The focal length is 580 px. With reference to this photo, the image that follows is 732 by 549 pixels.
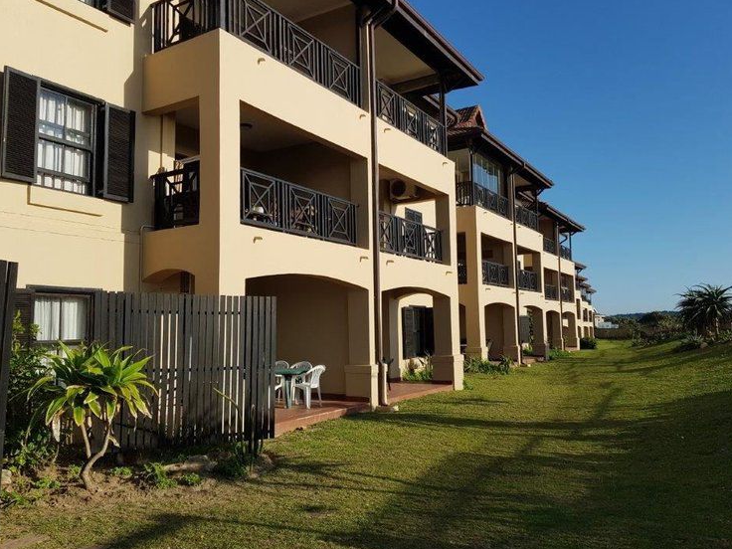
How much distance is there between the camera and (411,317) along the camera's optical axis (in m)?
18.4

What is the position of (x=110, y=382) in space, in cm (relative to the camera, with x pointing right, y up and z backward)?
(-253, -107, -569)

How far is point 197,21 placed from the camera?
402 inches

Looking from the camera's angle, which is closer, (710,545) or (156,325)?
(710,545)

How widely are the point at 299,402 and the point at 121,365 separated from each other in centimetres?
600

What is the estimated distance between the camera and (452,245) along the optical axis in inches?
638

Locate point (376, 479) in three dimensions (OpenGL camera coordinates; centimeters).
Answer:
(12, -242, -678)

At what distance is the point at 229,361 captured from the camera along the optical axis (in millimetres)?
7375

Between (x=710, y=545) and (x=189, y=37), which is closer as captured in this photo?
(x=710, y=545)

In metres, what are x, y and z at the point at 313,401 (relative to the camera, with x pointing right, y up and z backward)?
(-1.07, -2.60, -11.79)

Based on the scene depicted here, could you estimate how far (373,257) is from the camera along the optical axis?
40.0 feet

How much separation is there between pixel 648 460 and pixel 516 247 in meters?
17.6

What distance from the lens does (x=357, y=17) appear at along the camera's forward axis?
12.4 meters

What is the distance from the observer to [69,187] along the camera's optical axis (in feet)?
27.3

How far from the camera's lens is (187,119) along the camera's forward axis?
10.7m

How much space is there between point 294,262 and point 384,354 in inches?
263

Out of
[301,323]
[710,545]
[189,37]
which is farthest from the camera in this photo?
[301,323]

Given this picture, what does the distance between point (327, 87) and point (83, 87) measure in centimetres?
463

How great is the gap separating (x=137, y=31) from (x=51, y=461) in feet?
22.4

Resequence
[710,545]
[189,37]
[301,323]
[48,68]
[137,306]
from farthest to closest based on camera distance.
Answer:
[301,323] → [189,37] → [48,68] → [137,306] → [710,545]

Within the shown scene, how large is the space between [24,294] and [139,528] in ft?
12.6

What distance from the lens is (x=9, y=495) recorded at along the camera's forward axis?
537 cm

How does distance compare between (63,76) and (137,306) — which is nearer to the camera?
(137,306)
